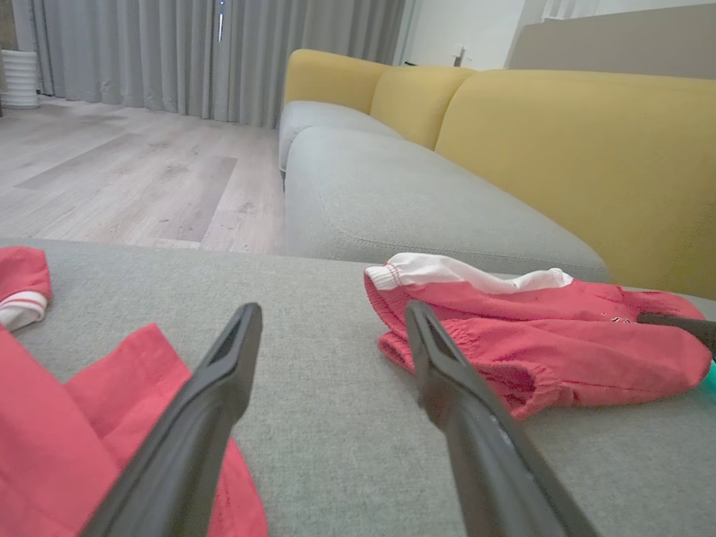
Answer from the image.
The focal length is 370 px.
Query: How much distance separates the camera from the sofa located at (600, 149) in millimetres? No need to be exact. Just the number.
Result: 815
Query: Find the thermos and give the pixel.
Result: Thermos not visible
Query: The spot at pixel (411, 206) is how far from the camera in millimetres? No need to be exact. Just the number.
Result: 658
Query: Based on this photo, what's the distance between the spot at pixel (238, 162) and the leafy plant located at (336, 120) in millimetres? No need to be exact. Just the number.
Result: Leafy plant not visible
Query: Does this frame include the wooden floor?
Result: Yes
